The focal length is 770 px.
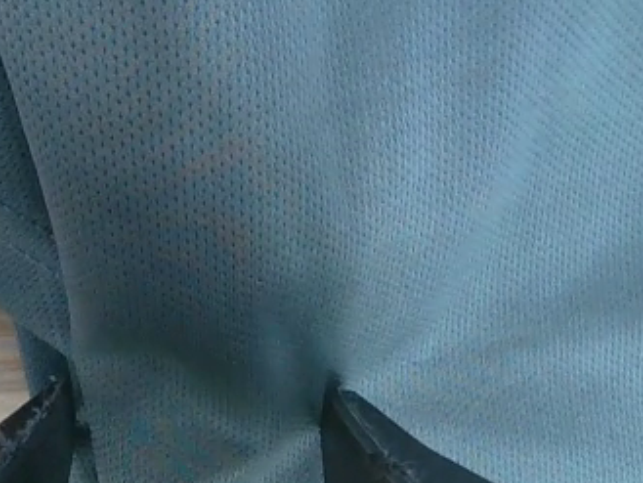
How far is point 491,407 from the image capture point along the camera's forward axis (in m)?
0.145

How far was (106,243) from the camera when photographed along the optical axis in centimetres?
11.3

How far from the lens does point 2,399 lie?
0.139 metres

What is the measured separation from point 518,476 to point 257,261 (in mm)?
73

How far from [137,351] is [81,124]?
37mm

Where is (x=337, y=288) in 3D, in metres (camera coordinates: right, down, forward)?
(0.002, 0.008, 0.123)

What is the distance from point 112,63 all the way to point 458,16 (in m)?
0.053

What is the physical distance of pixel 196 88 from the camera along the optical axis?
0.349 ft

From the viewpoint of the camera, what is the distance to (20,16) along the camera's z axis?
10.0 cm

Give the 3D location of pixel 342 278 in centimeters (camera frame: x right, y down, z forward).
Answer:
(0.3, 0.6, 12.2)

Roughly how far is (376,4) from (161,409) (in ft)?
0.231

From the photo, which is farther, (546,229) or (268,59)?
(546,229)

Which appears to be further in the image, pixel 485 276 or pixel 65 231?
pixel 485 276

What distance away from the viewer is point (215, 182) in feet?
0.367

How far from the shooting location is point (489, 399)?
0.473 feet

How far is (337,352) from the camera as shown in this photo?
0.129 meters

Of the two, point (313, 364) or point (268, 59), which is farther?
point (313, 364)

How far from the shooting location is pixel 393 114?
0.120m

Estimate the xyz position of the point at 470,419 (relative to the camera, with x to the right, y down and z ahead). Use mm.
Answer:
(27, 33, 144)

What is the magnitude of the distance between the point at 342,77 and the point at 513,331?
5.8 cm
